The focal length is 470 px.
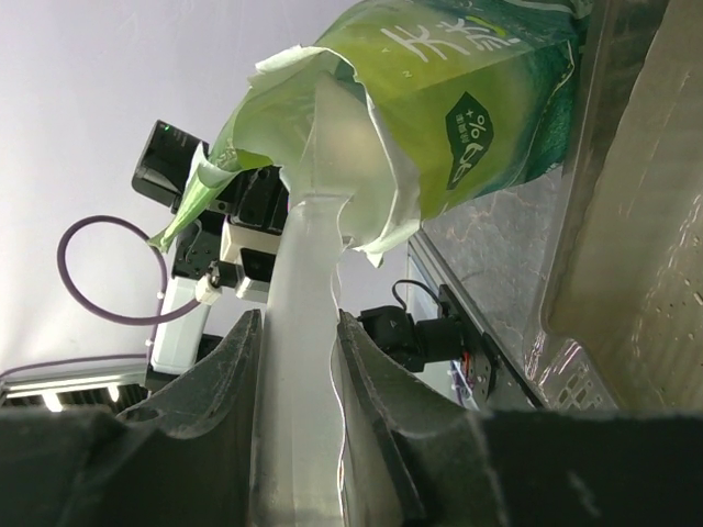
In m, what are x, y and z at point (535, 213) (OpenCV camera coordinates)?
(0.179, -0.049, 0.484)

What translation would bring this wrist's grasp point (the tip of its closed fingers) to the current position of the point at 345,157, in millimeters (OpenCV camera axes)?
(14, -59, 35)

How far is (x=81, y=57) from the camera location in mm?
717

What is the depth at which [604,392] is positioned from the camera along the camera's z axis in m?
0.296

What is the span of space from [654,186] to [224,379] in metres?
0.286

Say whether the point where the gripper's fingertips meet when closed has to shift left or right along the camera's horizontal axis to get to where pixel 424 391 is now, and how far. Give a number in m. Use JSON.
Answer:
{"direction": "right", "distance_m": 0.030}

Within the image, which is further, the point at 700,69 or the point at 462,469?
the point at 700,69

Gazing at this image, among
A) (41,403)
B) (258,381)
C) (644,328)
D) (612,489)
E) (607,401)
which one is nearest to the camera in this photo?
(612,489)

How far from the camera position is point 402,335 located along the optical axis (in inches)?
26.03

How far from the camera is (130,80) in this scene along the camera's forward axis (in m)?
0.748

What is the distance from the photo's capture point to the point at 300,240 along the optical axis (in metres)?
0.155

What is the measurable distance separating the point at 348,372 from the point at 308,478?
0.028 metres

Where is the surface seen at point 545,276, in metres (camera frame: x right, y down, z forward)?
(0.127, 0.008, 0.325)

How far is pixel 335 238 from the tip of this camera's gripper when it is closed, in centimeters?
3.0

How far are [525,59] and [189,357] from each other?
52.1 cm

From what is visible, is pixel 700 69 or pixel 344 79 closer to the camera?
pixel 344 79

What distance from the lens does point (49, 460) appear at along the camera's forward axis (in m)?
0.030

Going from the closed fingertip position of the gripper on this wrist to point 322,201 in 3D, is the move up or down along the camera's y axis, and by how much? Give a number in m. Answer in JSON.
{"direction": "up", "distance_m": 0.040}

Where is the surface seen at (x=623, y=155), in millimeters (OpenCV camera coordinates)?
(147, -59, 272)

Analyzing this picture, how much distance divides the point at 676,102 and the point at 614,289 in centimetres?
12.4

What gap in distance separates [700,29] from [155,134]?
1.258ft

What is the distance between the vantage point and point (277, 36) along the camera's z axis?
756 mm

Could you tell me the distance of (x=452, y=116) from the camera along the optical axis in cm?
21.8

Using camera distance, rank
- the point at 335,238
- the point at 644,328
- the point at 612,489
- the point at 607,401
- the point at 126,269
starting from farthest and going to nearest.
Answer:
the point at 126,269, the point at 644,328, the point at 607,401, the point at 335,238, the point at 612,489

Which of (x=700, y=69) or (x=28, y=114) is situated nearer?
(x=700, y=69)

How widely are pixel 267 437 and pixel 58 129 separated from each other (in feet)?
2.805

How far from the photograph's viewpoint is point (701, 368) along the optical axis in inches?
11.90
